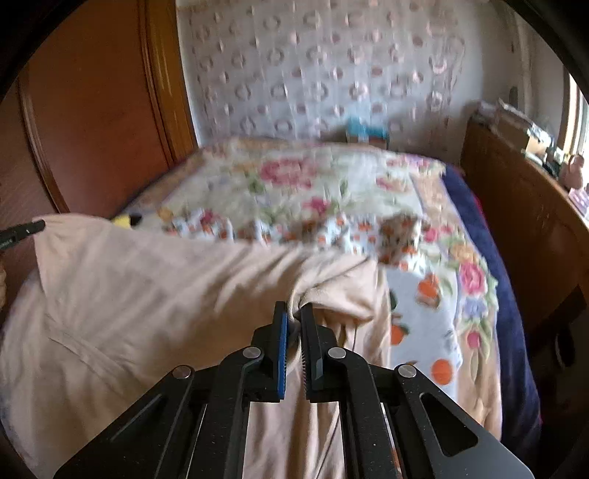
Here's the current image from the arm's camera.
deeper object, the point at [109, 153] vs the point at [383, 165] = point at [383, 165]
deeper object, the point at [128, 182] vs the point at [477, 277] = point at [128, 182]
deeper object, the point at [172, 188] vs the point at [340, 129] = point at [340, 129]
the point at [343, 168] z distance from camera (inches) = 38
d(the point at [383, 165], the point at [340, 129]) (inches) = 34
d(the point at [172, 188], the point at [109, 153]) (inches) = 14
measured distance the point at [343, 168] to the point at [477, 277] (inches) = 28
